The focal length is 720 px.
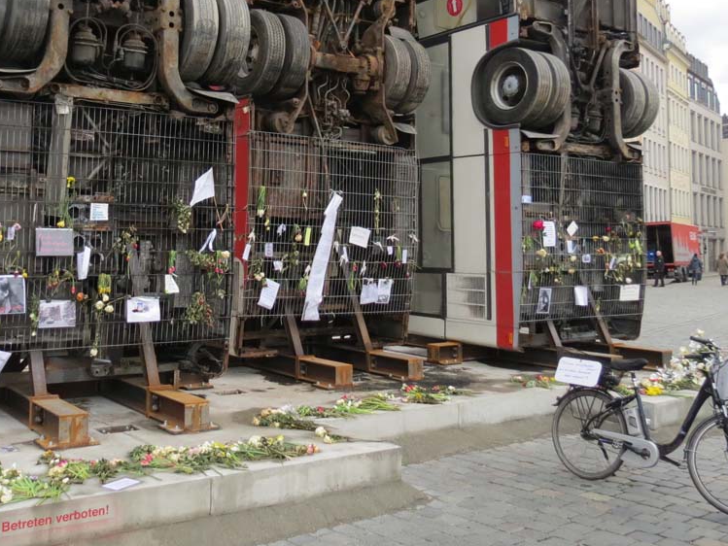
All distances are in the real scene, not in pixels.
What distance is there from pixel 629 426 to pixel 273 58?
4765 millimetres

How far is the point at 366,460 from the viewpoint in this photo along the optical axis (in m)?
4.99

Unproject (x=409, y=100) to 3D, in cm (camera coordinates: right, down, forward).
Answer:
(55, -213, 903)

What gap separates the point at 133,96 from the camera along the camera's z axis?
236 inches

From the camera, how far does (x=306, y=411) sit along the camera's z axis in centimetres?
621

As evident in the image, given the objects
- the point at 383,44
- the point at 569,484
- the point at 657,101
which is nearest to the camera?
the point at 569,484

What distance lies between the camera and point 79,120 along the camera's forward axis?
5.89 m

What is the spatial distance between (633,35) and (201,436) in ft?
27.3

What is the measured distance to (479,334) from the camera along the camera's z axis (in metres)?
9.23

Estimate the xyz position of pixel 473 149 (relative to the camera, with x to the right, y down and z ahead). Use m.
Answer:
(1.37, -1.58, 9.40)

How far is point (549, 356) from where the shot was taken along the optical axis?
30.6 ft

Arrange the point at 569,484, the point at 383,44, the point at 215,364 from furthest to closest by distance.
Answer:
the point at 383,44 > the point at 215,364 > the point at 569,484

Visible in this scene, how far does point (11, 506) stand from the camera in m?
3.61

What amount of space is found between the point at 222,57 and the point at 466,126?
13.4 ft

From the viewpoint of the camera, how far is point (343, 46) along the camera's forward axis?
28.1ft

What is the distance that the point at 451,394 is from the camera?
23.7 ft

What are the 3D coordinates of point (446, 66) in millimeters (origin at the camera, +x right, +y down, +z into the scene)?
(1090, -2775, 9894)

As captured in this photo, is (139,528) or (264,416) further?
(264,416)

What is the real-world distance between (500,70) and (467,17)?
1.09 metres

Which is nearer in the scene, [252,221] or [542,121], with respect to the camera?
[252,221]

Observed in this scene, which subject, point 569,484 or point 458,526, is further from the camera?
point 569,484

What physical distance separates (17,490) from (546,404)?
5253mm

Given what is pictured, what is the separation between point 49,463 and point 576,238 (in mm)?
7078
